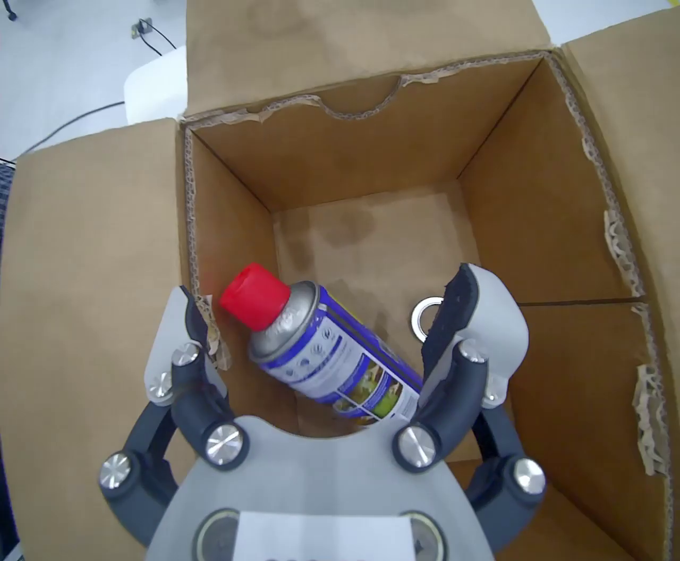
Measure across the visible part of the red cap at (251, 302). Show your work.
Real size: about 3.2 cm
Edges: (238, 319), (273, 275)
Size in pixels = sqrt((273 - 238)^2 + (319 - 275)^2) = 56 px
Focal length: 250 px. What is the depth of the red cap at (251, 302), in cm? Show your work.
Distance = focal length * real size / size in pixels = 250 * 3.2 / 56 = 14.3 cm
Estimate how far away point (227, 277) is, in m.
0.17
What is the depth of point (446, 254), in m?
0.26
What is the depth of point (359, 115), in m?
0.16
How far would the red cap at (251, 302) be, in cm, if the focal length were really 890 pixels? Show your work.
Distance = focal length * real size / size in pixels = 890 * 3.2 / 56 = 50.9 cm
